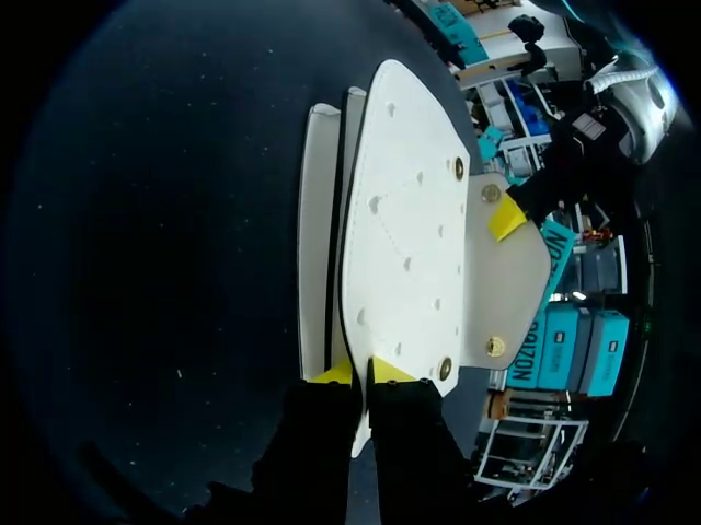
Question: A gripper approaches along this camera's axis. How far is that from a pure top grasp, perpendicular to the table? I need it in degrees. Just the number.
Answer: 44

